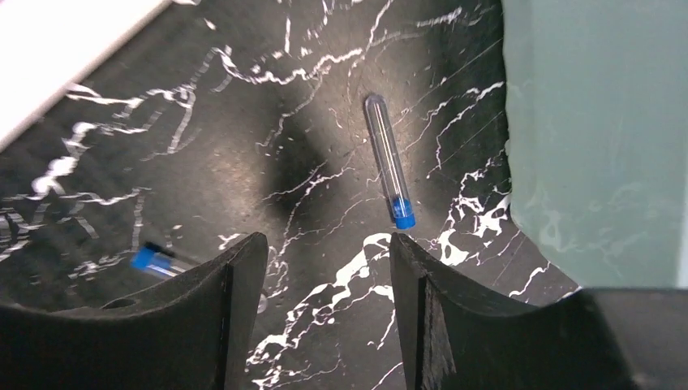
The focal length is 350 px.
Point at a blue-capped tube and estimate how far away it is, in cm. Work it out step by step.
Pixel: (383, 142)
Endpoints: (371, 95), (405, 228)
Size in the image = √((405 - 371)² + (228 - 95)²) = 137 px
True size ≈ 8.7 cm
Depth = focal length · true size / size in the image = 350 · 8.7 / 137 = 22.2 cm
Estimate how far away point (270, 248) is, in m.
0.228
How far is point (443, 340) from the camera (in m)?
0.071
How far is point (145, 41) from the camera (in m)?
0.188
